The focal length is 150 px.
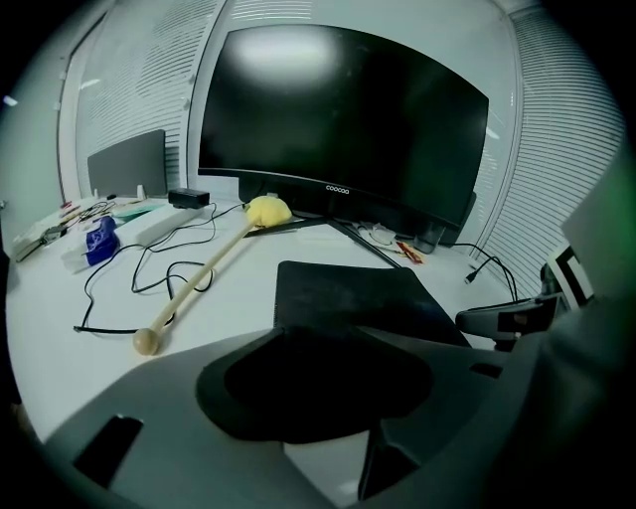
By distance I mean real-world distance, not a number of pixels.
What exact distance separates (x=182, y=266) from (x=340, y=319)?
224mm

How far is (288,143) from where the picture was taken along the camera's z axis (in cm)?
22.7

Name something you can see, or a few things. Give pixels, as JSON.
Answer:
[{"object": "big curved black monitor screen", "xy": [299, 61]}]

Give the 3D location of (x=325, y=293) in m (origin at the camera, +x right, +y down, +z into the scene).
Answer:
(0.013, 0.049, 0.189)

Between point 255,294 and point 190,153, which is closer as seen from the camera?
point 255,294

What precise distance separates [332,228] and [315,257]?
13.2cm

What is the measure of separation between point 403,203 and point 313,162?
190mm

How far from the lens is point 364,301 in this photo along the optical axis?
186 millimetres

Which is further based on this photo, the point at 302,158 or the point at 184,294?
the point at 302,158

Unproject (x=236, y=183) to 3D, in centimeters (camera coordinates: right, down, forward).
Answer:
(-24.7, -22.5, 40.7)

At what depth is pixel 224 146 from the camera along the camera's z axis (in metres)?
0.228

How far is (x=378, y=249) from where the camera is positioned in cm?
33.8

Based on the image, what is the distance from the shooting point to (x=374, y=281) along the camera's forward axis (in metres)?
0.226

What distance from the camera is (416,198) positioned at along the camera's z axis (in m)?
0.255

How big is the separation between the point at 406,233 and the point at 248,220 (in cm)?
46.3

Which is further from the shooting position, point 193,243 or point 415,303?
point 193,243

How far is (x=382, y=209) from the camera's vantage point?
40.3 centimetres

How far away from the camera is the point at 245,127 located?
21.2 cm
